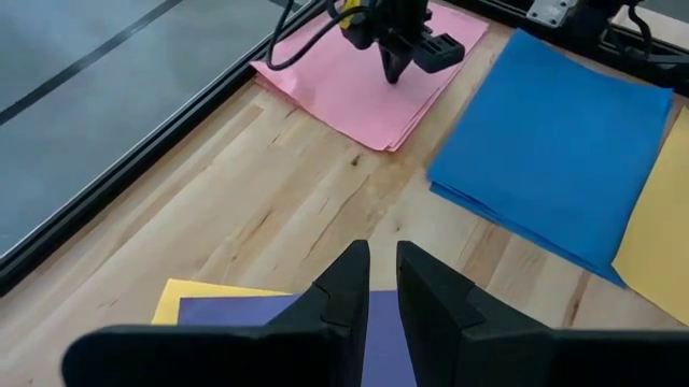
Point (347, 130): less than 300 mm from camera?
No.
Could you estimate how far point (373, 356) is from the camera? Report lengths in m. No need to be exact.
0.33 m.
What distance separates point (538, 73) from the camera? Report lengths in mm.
515 mm.
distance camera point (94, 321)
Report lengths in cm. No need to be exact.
34 cm.
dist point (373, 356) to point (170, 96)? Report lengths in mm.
1701 mm.
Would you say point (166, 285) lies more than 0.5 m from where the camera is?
No.
